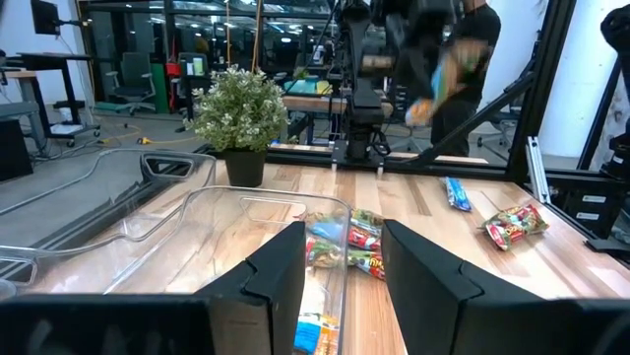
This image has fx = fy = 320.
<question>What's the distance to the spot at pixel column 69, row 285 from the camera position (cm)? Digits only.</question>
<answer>33.8</answer>
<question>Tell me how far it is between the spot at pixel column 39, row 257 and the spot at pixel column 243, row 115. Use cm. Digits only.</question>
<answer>32.5</answer>
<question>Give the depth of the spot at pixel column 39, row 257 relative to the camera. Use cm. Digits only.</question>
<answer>36.2</answer>
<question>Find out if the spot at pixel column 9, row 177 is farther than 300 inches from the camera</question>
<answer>No</answer>
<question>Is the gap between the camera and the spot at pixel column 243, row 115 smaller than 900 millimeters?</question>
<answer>Yes</answer>
